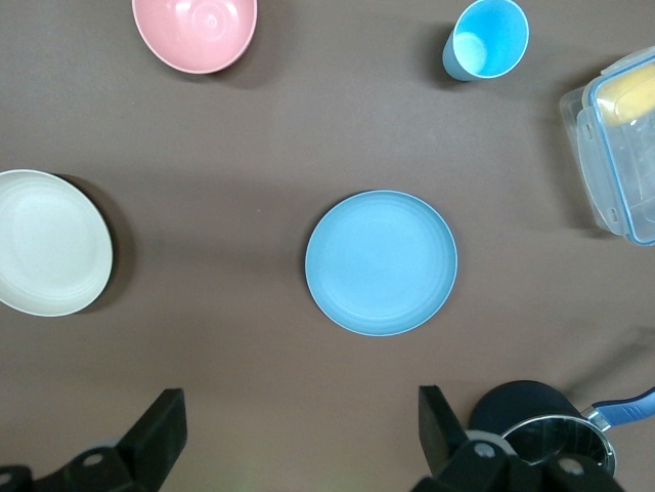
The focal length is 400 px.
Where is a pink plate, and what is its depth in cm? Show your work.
Location: (199, 36)
Opposite edges: (142, 36), (251, 36)
Span in pixels = 251 - 142 = 109 px
True span: about 12.2 cm
Distance = focal length * true span / span in pixels = 400 * 12.2 / 109 = 44.8 cm
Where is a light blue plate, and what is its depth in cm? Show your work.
Location: (381, 260)
Opposite edges: (305, 263), (456, 263)
Span in pixels = 456 - 305 = 151 px
True span: about 20.4 cm
Distance = focal length * true span / span in pixels = 400 * 20.4 / 151 = 54.0 cm
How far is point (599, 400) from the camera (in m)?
0.59
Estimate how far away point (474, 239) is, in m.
0.54
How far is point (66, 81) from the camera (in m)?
0.50
